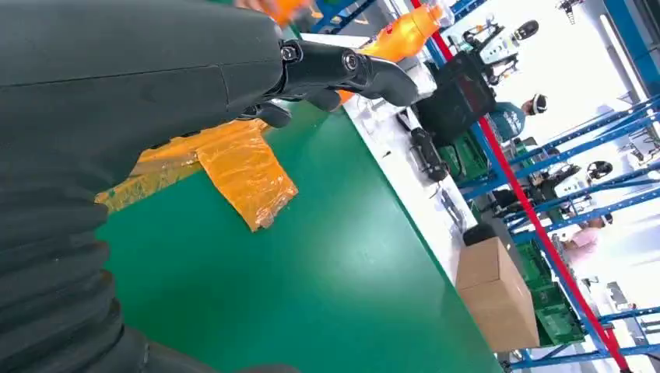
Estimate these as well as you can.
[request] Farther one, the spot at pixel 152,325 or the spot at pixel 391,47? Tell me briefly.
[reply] The spot at pixel 391,47 is more distant.
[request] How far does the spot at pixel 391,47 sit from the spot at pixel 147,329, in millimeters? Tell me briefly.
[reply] Straight line: 601 millimetres.
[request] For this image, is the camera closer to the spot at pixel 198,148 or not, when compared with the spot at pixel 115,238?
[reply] no
